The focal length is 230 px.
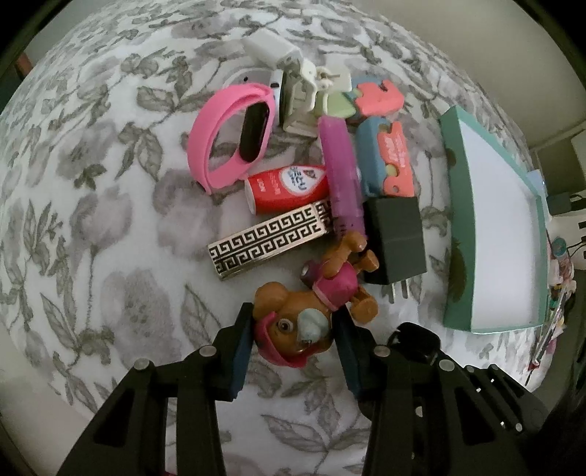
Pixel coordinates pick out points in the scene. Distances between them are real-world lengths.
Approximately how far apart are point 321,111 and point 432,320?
17.9 cm

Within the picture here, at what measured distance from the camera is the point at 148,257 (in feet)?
0.39

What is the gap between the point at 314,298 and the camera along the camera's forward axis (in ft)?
0.35

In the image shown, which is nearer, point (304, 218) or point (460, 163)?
point (304, 218)

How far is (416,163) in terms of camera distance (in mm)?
169

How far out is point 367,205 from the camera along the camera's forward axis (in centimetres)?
12.3

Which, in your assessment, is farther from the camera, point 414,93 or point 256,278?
point 414,93

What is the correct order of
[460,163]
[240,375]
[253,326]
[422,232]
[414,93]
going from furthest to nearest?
[414,93] > [460,163] > [422,232] > [253,326] > [240,375]

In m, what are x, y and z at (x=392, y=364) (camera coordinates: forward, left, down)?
(0.071, -0.038, 0.042)

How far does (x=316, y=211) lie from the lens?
0.13 meters

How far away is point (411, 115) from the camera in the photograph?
0.18 m

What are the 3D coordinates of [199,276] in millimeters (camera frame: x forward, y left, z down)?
(126, 55, 15)

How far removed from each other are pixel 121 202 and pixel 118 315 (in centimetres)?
7.6

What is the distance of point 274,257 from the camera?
12.7cm

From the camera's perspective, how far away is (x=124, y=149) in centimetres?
12.2

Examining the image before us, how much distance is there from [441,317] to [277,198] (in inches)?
6.50

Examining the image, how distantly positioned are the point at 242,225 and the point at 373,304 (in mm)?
88
